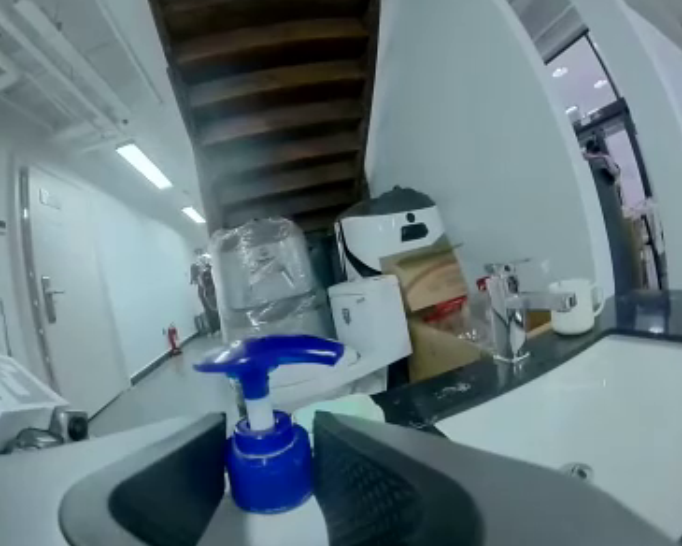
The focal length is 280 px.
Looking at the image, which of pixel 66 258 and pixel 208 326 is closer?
pixel 66 258

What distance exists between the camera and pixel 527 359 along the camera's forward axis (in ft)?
1.52

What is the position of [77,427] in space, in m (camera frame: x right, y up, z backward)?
(-0.167, -0.105, -0.119)

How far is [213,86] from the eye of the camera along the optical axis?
4.665ft

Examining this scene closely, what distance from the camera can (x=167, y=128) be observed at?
6.913 ft

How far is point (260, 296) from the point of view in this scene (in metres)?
1.36

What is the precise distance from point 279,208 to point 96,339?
195.8 cm

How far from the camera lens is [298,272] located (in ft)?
4.62

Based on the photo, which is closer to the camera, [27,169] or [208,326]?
[27,169]

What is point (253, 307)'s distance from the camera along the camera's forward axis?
1.36 metres

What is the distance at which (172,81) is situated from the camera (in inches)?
48.38

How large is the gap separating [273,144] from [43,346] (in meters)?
2.17

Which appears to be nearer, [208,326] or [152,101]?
[152,101]

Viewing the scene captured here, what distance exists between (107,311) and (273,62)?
247.5 centimetres

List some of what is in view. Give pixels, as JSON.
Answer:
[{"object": "white soap dispenser", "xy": [271, 462]}]

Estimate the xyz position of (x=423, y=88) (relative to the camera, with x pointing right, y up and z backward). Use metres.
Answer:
(0.495, 1.015, -1.439)

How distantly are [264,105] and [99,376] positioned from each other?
2.46 m

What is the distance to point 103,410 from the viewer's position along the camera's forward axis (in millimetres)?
1613
